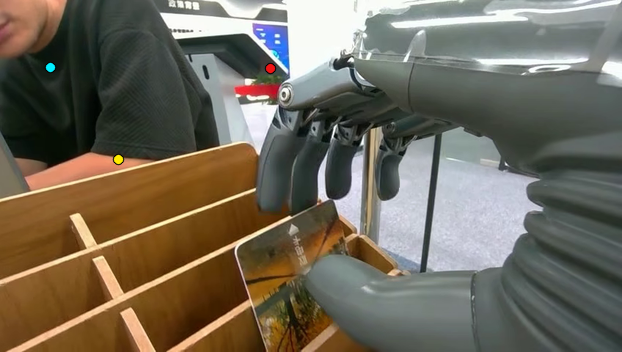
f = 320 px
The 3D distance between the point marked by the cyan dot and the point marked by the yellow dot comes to twenty-two centimetres.
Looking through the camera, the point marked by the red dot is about one hundred twelve centimetres away.
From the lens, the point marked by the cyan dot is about fifty-two centimetres away.
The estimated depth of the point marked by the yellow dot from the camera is forty-seven centimetres.
